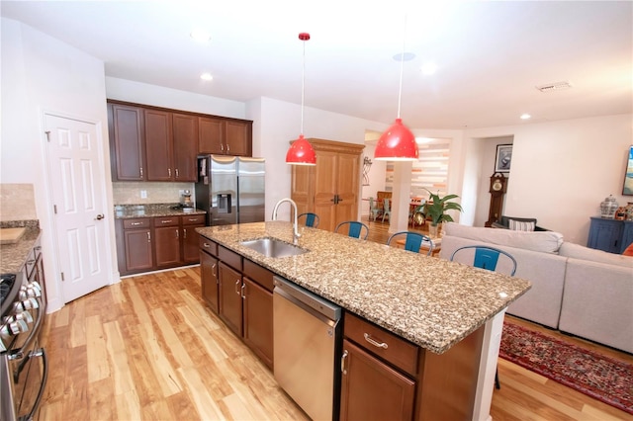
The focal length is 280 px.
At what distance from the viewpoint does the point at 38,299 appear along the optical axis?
1646 mm

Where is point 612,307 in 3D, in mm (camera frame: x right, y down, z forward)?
(2552, 839, 2439)

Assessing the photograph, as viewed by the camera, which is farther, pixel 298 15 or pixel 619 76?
pixel 619 76

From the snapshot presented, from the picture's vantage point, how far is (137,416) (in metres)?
1.74

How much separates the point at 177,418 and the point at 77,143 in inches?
119

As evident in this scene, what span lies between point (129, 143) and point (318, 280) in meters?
3.69

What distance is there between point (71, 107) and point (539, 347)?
17.0 feet

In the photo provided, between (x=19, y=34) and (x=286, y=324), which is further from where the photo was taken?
(x=19, y=34)

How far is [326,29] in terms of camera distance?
2443mm

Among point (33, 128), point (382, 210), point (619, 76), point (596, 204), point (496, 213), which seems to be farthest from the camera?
point (382, 210)

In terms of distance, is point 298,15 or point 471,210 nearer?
point 298,15

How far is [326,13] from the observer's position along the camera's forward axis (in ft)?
7.25

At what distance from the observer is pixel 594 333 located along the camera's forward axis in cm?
256

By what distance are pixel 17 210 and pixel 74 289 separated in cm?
101

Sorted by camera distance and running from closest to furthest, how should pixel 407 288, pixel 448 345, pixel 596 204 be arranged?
pixel 448 345, pixel 407 288, pixel 596 204

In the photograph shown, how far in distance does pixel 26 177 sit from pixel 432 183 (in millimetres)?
9103

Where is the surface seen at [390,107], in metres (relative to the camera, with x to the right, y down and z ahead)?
(1.31, -1.83, 5.02)

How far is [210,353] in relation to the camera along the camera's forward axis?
2.35 m

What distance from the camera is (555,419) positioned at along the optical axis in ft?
5.90

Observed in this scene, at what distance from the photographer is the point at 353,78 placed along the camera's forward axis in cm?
363

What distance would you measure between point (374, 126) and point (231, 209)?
12.2ft

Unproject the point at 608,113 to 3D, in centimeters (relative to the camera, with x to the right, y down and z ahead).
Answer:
(515, -172, 499)

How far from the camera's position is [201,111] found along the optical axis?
4648 millimetres
